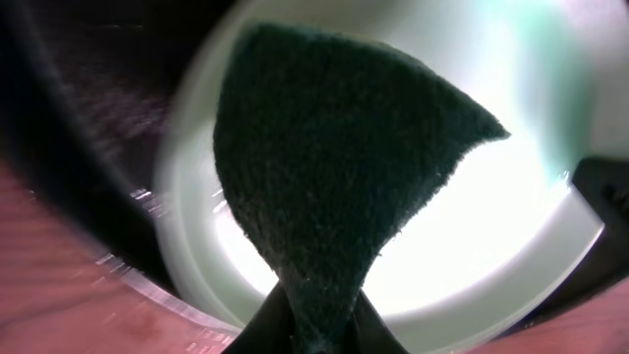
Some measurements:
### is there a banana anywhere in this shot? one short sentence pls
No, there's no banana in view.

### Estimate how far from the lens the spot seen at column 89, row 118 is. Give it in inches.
4.2 in

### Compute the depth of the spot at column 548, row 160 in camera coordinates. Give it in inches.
6.2 in

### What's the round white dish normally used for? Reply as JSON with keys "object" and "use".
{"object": "round white dish", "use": "holding or serving food"}

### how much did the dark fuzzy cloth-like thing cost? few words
Can't tell from a photo.

